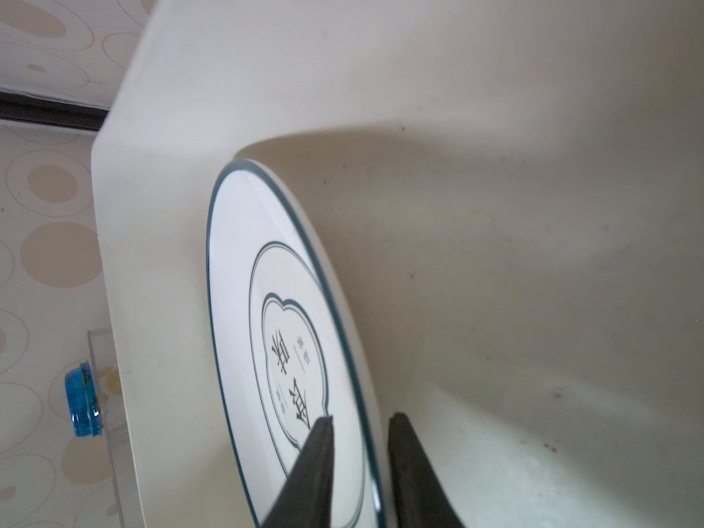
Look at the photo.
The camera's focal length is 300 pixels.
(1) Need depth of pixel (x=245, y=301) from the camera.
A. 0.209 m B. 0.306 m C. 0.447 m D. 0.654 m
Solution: A. 0.209 m
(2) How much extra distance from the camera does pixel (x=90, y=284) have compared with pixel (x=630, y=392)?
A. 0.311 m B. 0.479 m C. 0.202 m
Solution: B. 0.479 m
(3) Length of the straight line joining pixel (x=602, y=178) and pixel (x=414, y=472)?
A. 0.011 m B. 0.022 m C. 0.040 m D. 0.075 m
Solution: D. 0.075 m
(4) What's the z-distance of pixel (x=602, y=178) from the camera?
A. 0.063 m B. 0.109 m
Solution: A. 0.063 m
